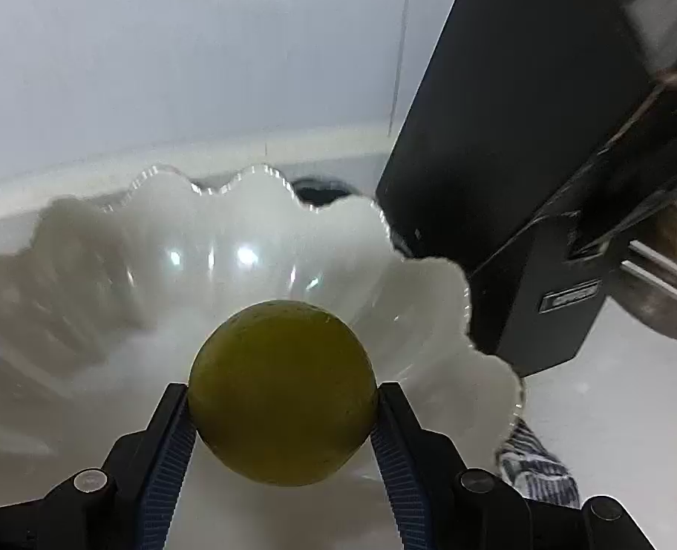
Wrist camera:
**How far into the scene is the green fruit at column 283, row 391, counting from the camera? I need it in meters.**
approximately 0.097 m

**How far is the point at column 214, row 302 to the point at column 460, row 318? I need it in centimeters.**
approximately 14.0 cm

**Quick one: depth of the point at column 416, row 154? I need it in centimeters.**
approximately 25.8 cm

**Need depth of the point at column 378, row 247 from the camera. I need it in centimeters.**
approximately 23.9 cm

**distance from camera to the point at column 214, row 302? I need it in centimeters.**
approximately 26.1 cm

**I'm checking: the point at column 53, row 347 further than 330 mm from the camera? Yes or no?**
no

